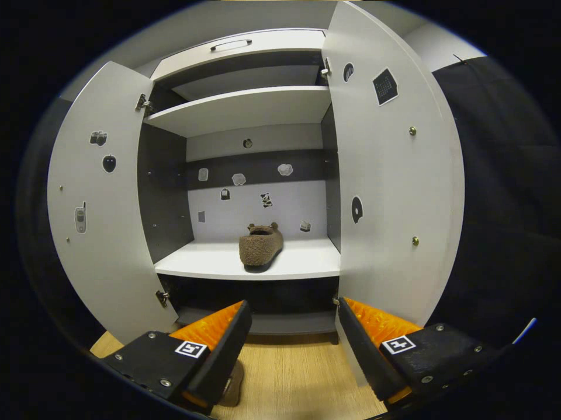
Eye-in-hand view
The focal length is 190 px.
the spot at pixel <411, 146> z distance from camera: 4.7 in
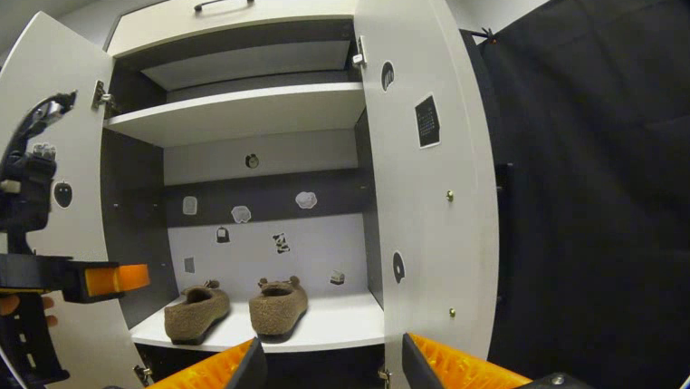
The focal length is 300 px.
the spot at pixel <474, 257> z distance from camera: 6.7 in
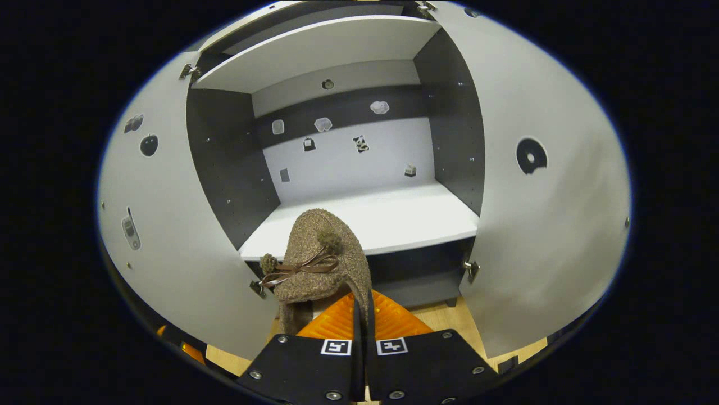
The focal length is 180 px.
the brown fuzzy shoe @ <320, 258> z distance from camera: 5.4 in
